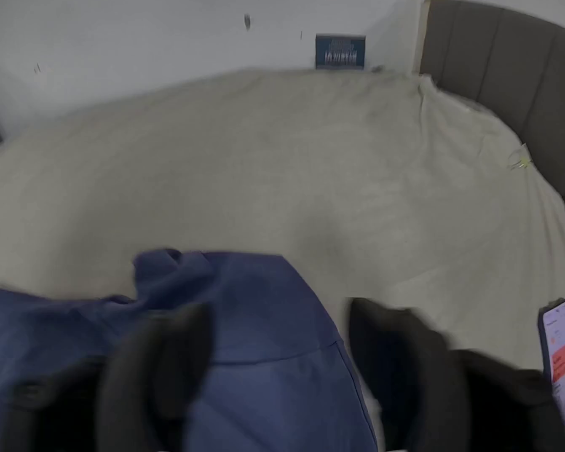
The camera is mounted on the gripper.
Q: What's the camera's distance to point [160, 19]? In centimeters, please. Leave out the unit.
A: 51.0
Q: Which is further into the scene, point [105, 349] or point [389, 104]?
A: point [389, 104]
Q: Which of the two, point [307, 251] or point [344, 12], is further from the camera?
A: point [344, 12]
Q: how far past point [265, 294] is point [417, 185], depth-wise
In centimeters, please. Leave out the unit.
A: 6.9
